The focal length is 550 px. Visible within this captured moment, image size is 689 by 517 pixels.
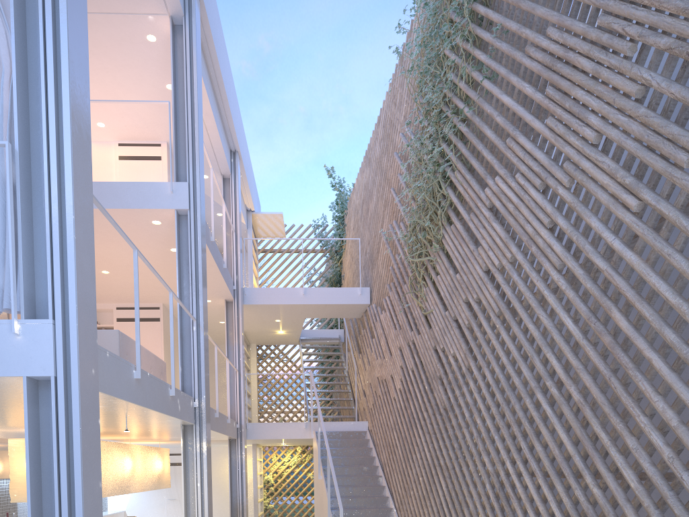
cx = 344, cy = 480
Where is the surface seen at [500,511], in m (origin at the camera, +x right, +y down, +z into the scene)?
(0.74, 0.14, 2.61)

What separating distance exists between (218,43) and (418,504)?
3.71 m

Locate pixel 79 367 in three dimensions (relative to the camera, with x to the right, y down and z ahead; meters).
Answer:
(-0.78, -0.33, 1.63)

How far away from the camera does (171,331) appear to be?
2.89 metres

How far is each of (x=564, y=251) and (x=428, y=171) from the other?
1587mm

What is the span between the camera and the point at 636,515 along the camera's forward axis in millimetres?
1683

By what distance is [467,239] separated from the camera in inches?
115

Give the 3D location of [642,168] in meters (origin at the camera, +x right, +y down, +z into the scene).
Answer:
(0.91, -0.96, 1.70)

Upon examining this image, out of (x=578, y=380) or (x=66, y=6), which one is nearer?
(x=66, y=6)

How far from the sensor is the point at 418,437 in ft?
12.7

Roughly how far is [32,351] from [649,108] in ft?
6.45

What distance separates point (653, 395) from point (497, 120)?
5.57ft

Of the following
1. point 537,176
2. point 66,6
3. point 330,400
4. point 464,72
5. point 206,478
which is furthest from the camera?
point 330,400

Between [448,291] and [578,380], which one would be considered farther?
[448,291]

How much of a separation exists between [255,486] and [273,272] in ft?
9.65

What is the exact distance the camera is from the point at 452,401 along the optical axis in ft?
10.4

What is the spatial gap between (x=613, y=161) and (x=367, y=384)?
387 centimetres

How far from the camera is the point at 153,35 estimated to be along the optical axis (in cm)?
355

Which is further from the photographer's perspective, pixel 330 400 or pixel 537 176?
pixel 330 400

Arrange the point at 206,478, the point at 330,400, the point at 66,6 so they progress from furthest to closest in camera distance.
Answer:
the point at 330,400 > the point at 206,478 > the point at 66,6

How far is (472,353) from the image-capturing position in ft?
10.1

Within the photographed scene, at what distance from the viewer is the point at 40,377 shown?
1645mm

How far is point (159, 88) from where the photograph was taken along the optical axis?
13.3 feet
